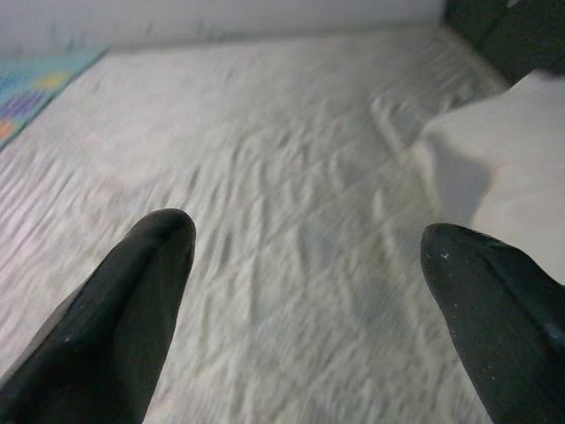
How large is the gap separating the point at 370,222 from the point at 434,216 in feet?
0.344

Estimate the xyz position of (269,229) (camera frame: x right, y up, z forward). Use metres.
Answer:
(-0.027, -0.030, 0.589)

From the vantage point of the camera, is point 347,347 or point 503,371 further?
point 347,347

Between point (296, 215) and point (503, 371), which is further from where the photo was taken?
point (296, 215)

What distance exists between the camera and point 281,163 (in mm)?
718

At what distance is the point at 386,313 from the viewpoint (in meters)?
0.466

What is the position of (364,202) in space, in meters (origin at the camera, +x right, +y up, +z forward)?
(0.134, 0.014, 0.619)

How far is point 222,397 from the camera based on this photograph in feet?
1.319

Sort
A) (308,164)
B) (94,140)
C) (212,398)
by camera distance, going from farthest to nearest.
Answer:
(94,140) → (308,164) → (212,398)

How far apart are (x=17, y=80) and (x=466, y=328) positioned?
4.917ft

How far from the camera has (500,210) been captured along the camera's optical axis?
1.344ft

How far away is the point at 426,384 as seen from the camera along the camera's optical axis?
1.304ft

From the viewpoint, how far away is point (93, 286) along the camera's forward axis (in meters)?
0.065

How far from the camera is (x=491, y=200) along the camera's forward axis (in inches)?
16.81

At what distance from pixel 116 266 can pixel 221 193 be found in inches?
23.74

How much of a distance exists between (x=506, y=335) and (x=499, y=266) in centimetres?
1.3

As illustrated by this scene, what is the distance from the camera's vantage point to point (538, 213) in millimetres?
378

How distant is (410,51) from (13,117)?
1.141m

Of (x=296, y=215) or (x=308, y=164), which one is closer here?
(x=296, y=215)

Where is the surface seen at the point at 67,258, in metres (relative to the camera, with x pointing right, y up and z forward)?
(-0.354, -0.077, 0.582)

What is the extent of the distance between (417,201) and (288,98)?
465 mm

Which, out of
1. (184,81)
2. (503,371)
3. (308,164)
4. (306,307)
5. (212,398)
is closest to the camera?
(503,371)

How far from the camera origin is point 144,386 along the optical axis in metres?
0.074
